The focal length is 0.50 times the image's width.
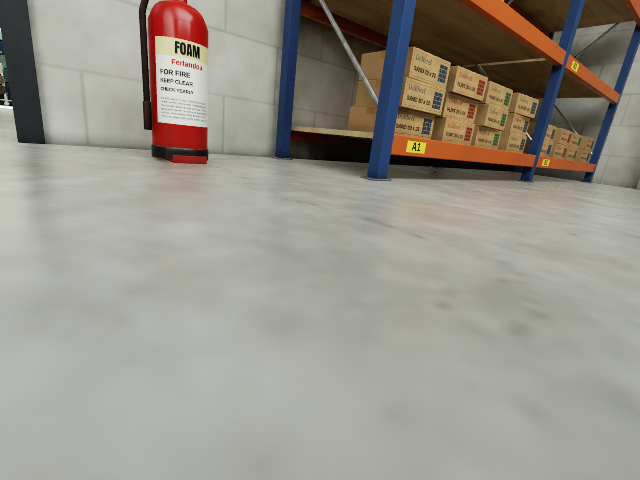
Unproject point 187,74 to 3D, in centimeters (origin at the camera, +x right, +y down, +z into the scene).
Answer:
(-33.7, -42.1, 84.4)

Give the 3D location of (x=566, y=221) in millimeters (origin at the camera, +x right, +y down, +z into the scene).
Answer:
(495, -37, 666)

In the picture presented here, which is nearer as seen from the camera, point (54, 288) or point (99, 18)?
point (54, 288)

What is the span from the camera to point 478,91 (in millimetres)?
1264

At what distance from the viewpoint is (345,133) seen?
1154 millimetres

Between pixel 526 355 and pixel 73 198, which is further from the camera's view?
pixel 73 198

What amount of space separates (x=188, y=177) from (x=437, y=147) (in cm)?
85.0

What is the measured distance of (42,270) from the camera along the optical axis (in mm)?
225

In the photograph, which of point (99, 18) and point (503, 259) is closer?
point (503, 259)

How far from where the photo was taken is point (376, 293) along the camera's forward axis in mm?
248

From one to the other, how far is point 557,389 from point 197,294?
0.685ft

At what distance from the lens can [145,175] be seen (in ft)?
2.100

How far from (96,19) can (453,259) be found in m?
1.204

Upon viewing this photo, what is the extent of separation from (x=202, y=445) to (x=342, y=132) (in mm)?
1148

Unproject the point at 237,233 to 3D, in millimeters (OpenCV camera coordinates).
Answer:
(-88, -7, 352)

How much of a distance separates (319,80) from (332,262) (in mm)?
1403

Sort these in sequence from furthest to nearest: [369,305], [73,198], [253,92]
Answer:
[253,92], [73,198], [369,305]

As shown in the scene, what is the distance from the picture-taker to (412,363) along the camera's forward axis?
0.172 meters

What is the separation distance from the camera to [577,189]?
1649mm

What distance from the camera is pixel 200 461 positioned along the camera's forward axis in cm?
11.0

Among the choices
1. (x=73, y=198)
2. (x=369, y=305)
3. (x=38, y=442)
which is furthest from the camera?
(x=73, y=198)

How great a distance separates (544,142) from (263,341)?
2181mm

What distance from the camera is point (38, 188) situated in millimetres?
446
